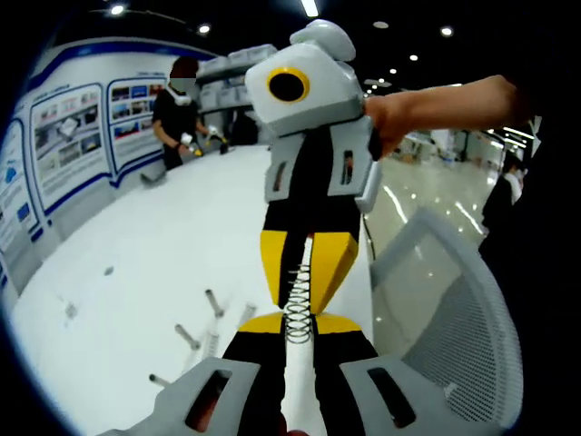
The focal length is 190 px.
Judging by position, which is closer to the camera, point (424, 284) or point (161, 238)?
point (424, 284)

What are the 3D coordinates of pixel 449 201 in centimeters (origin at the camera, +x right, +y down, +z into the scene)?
(271.8, -37.5, 253.7)

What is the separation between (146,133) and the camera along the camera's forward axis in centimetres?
165.5

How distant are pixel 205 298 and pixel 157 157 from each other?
249.4 centimetres

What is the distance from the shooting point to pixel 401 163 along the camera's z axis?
14.085 ft

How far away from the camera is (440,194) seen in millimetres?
2760

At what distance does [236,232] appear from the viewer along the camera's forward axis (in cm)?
46.7

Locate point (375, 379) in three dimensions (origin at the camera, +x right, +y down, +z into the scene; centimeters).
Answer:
(2.9, 5.5, 4.7)

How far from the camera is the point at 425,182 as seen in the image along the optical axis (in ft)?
10.79

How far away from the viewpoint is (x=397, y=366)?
0.04 metres

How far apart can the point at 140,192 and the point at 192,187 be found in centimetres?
38.0

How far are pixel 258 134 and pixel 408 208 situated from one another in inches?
85.64

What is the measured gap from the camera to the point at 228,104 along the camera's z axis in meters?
2.11

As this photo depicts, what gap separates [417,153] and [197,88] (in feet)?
18.46

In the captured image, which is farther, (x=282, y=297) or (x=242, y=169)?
(x=242, y=169)

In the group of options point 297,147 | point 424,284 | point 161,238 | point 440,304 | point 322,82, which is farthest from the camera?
point 161,238

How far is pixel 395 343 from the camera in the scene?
0.725 ft
